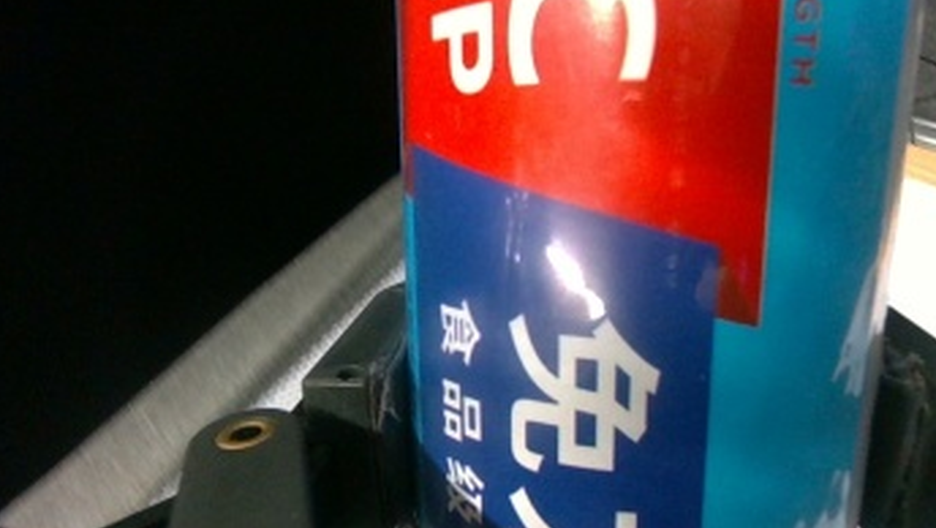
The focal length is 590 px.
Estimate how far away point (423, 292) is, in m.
0.064
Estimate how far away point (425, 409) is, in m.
0.068
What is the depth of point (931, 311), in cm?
33.7
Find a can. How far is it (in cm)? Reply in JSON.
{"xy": [654, 107], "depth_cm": 4.8}
